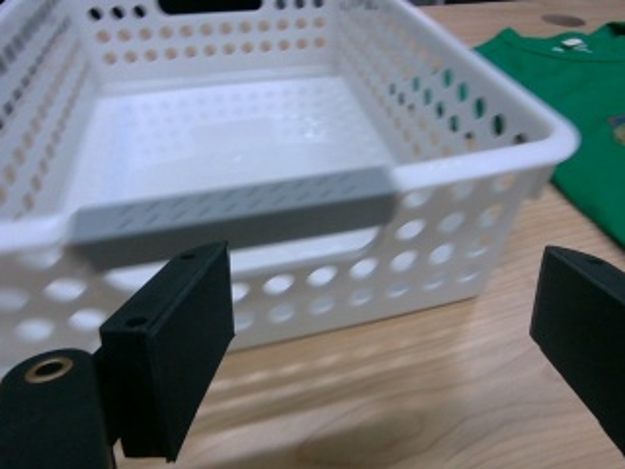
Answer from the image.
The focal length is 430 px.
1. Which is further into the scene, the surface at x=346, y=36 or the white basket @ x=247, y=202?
The more distant is the surface at x=346, y=36.
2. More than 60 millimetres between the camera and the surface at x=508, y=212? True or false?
true
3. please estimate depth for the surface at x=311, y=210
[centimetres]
Estimated at 10.6 centimetres.
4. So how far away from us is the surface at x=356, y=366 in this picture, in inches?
6.4 inches.
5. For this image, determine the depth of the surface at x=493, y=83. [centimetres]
That's 15.9 centimetres.
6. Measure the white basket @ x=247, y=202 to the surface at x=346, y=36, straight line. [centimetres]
26.5 centimetres
